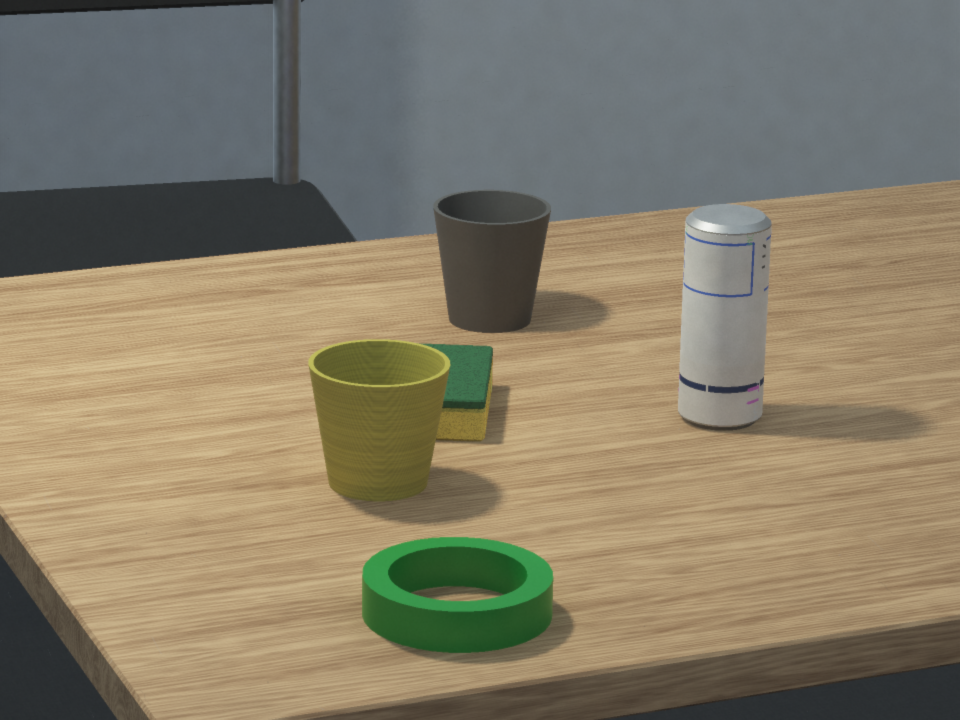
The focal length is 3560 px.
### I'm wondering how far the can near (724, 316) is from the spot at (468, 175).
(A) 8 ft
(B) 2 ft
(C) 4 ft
(A) 8 ft

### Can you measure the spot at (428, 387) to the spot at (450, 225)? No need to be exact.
1 ft

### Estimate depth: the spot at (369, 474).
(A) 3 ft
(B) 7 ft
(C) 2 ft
(B) 7 ft

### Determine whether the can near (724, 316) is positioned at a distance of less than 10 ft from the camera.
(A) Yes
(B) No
(A) Yes

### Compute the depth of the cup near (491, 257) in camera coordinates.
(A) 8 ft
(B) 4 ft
(A) 8 ft

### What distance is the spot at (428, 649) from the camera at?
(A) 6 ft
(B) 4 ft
(A) 6 ft

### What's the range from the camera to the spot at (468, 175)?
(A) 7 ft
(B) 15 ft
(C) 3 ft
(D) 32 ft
(B) 15 ft

